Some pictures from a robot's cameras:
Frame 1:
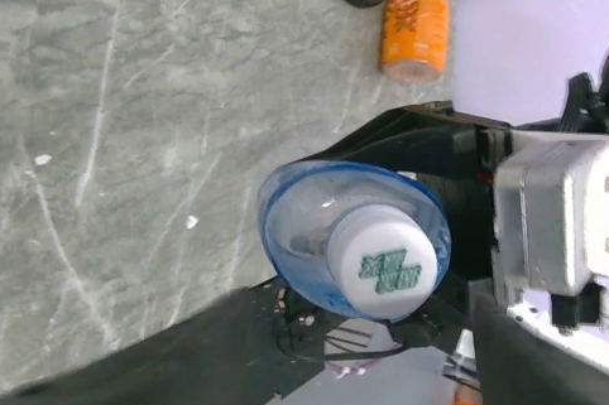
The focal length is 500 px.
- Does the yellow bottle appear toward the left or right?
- Right.
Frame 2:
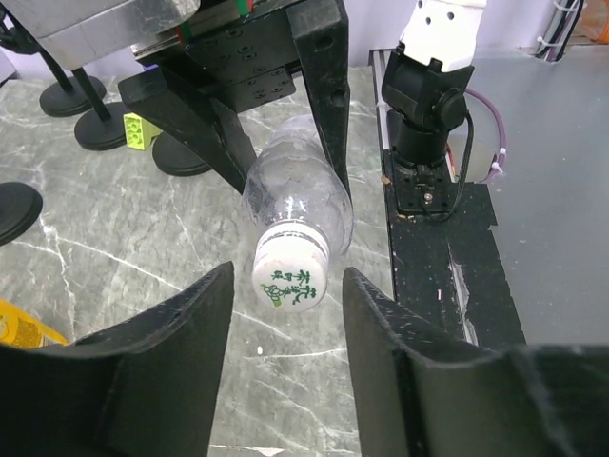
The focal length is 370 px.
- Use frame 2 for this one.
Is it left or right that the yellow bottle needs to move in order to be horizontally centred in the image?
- Right.
